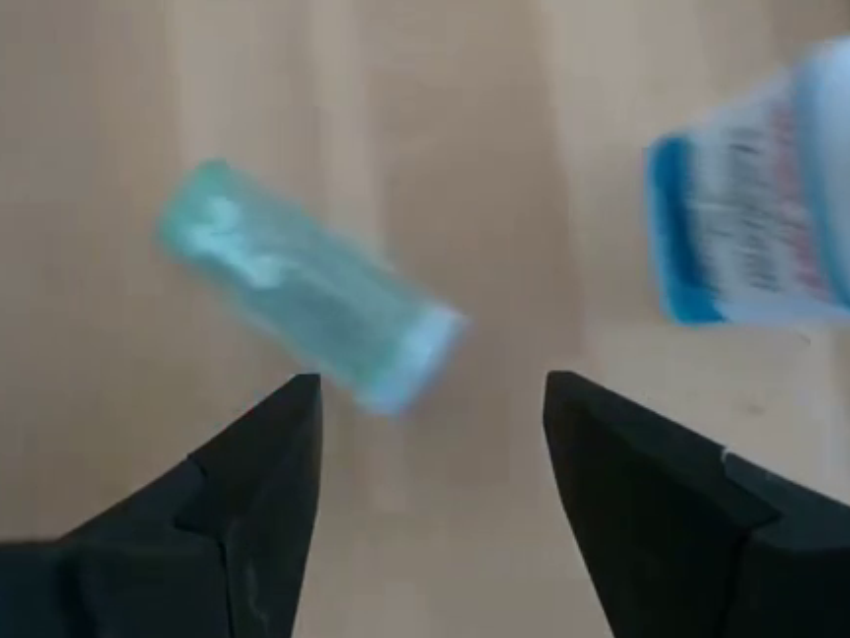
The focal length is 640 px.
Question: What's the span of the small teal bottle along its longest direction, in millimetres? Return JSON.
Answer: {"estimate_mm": 73}

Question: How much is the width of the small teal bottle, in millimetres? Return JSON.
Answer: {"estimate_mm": 27}

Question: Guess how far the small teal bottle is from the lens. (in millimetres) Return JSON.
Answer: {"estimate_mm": 144}

